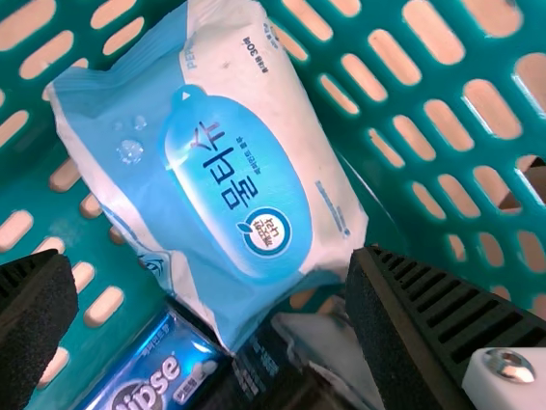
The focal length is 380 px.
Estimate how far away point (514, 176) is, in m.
0.142
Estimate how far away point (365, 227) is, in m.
0.168
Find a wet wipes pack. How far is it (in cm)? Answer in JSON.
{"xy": [197, 144], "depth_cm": 14.1}
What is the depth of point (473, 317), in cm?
8.1
